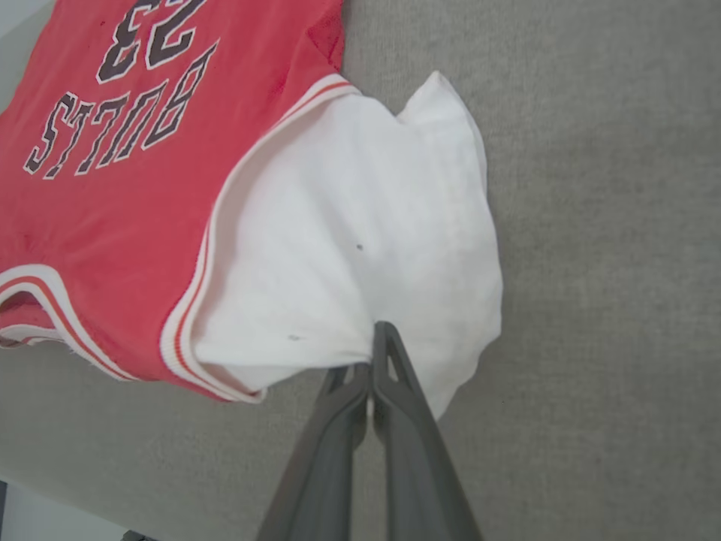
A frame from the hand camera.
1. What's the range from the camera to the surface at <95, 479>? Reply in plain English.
Approximately 0.230m.
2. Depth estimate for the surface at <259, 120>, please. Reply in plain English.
I'd estimate 0.175m.
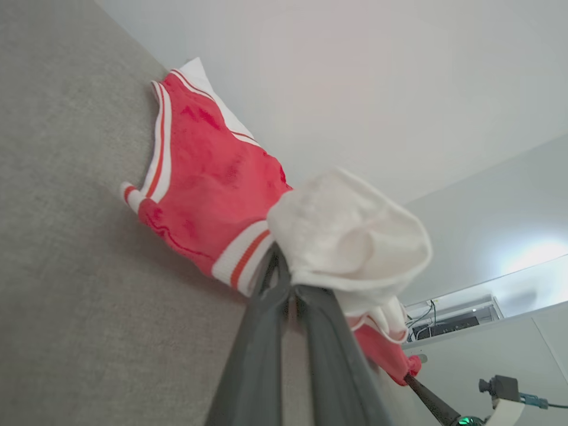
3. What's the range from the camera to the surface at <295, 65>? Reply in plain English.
Approximately 0.456m.
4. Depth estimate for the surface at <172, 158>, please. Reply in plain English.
I'd estimate 0.238m.
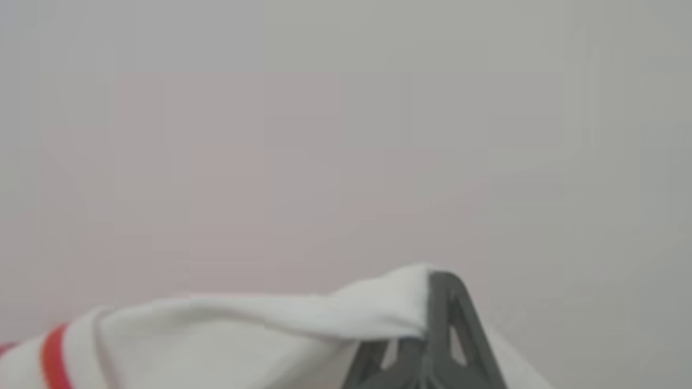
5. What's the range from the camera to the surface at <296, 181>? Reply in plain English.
Approximately 0.300m.
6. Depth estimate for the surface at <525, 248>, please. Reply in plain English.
I'd estimate 0.296m.
